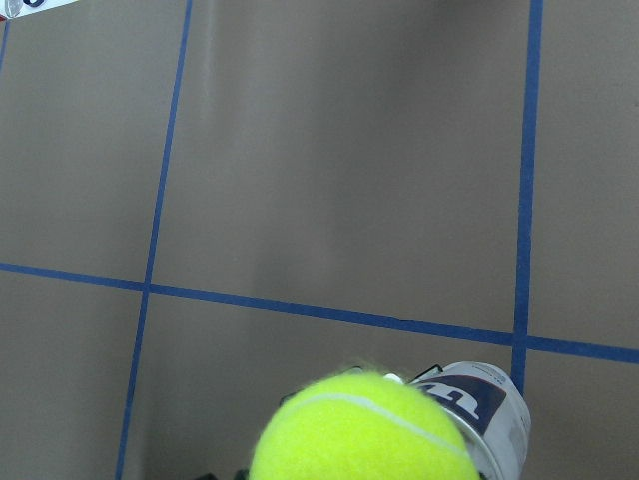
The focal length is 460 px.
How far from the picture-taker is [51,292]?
24.12 inches

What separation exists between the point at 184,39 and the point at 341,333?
411 millimetres

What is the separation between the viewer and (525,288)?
1.192ft

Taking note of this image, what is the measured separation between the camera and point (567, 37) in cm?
37.6

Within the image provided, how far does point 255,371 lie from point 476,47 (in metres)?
0.368

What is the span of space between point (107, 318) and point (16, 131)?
363 mm

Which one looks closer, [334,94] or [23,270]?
[334,94]

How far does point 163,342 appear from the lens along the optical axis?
517 millimetres

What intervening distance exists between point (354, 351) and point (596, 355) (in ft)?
0.623

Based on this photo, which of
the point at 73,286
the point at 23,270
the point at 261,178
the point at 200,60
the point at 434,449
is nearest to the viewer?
the point at 434,449

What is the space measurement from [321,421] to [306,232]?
1.118 feet

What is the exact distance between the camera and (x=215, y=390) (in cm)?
47.8

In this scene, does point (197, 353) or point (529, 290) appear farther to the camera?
point (197, 353)

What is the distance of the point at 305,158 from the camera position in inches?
18.49

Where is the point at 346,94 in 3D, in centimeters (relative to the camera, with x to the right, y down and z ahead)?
(2.7, -14.3, 45.9)

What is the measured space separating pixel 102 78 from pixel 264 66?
0.267 meters

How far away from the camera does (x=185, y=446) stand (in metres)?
0.483

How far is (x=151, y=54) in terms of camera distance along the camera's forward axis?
59.4 cm

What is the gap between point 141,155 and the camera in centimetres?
57.5

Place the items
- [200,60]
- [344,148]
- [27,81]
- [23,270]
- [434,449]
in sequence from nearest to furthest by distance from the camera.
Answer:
1. [434,449]
2. [344,148]
3. [200,60]
4. [23,270]
5. [27,81]

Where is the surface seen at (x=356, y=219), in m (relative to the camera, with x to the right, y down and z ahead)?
(0.035, -0.018, 0.435)

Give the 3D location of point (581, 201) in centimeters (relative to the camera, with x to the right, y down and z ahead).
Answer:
(20.2, -2.8, 35.5)

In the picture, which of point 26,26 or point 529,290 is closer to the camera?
point 529,290
